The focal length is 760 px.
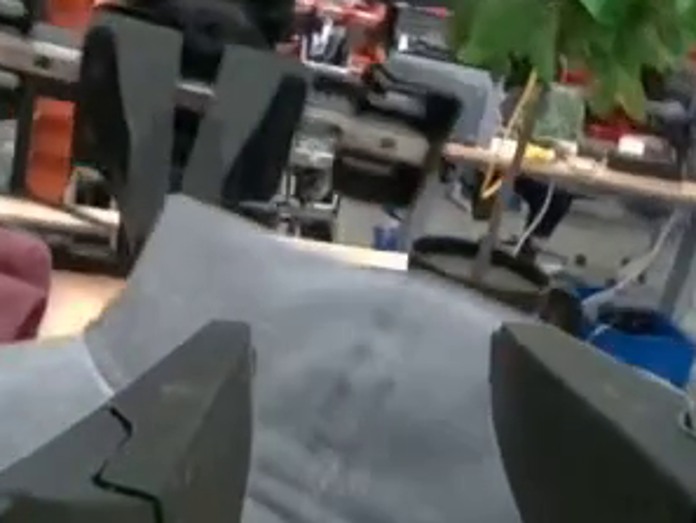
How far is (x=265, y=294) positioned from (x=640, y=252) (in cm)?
377.7

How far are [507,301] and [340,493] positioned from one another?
0.470 m

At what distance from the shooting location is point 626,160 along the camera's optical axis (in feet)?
9.271

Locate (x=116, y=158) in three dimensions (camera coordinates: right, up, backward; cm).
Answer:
(-7.1, 3.1, -22.6)

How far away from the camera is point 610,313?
311.1cm

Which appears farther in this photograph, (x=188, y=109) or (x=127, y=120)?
(x=188, y=109)

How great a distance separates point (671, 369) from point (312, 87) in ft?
9.882

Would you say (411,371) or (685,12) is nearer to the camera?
(411,371)

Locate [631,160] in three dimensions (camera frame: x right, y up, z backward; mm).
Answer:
(1038, 375, -2836)

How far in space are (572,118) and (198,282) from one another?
10.127ft

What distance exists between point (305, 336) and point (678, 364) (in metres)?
3.099

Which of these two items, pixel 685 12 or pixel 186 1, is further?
pixel 685 12

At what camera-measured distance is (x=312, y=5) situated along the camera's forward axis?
2260mm

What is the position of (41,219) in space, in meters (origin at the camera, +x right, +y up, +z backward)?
(-0.292, 0.040, -0.701)

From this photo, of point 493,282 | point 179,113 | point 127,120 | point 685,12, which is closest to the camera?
point 127,120

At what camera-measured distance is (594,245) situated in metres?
3.768

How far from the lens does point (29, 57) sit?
0.790 feet

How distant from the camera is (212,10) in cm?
24.6

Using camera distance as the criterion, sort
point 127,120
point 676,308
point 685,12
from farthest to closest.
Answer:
point 676,308 → point 685,12 → point 127,120

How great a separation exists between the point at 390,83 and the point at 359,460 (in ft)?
0.517

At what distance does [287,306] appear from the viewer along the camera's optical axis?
167mm

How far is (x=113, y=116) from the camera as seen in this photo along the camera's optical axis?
225 mm

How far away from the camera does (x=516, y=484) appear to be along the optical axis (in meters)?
0.099
